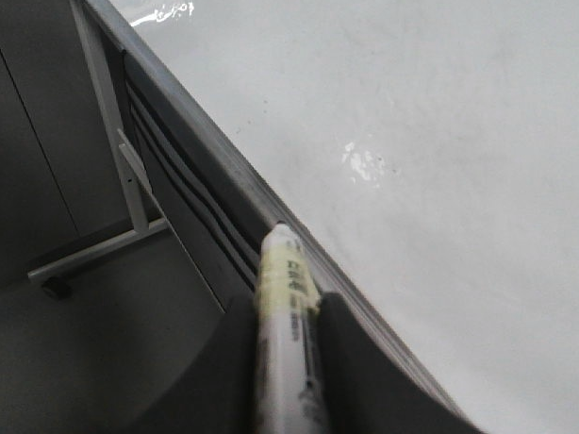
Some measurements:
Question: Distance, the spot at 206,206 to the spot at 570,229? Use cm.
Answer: Roughly 41.6 cm.

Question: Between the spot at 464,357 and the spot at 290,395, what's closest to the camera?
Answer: The spot at 290,395.

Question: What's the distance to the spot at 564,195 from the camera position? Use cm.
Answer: Roughly 22.4 cm.

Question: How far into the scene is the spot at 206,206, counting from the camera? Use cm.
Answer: Roughly 56.3 cm.

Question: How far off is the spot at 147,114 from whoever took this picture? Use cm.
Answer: Roughly 54.0 cm.

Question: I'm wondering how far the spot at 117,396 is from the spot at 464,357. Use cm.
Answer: Roughly 105.6 cm.

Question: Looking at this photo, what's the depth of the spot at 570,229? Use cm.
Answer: Roughly 22.1 cm.

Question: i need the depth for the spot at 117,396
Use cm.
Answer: Roughly 110.5 cm.

